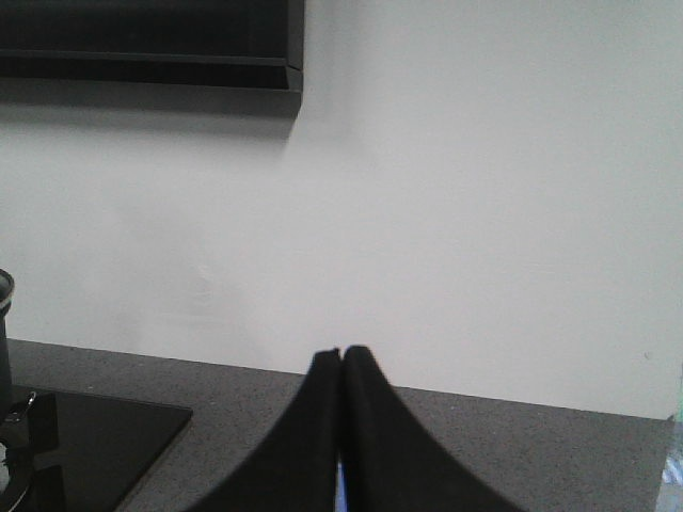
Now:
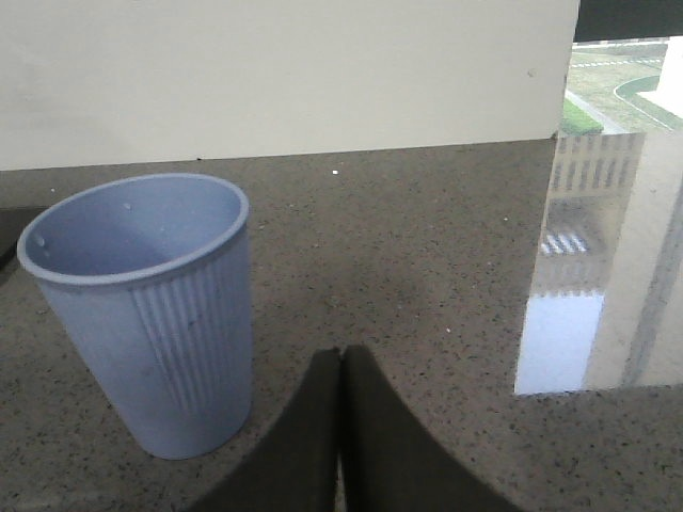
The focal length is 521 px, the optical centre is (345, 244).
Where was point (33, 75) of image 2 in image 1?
[207, 287]
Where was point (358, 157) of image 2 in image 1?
[468, 403]
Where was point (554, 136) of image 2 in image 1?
[671, 418]
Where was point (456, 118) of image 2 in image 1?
[569, 383]
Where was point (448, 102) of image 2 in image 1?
[562, 367]
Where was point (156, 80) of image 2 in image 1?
[301, 306]
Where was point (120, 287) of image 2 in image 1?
out of view
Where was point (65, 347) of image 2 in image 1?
out of view
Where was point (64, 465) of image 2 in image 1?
out of view
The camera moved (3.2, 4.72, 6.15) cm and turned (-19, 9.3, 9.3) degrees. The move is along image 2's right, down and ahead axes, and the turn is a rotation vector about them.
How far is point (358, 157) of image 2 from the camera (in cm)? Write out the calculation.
Same point in image 1: (468, 403)
Lens distortion: small
With the camera's turn undone = (468, 403) rotated by (19, -9.3, -9.3) degrees = (387, 210)
Parallax in y = 210 - 157 = 53 px
Pixels from centre = 210 - 244 = -34 px
Depth = (focal length * move down - pixels from centre * move ahead) / parallax = (521 * 4.72 - (-34) * 6.15) / 53 = (2459.12 - (-209.1)) / 53 = 2668.22 / 53 = 50.3 cm
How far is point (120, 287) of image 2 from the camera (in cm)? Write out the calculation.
Same point in image 1: out of view, so can't triangulate
Depth ≈ 16.7 cm
